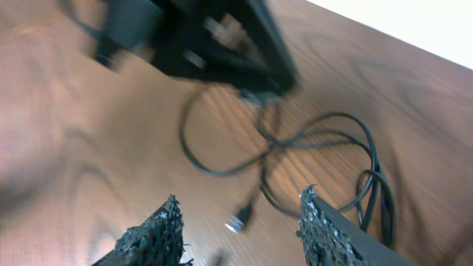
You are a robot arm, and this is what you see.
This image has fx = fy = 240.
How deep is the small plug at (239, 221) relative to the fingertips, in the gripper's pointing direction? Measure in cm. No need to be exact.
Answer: 15
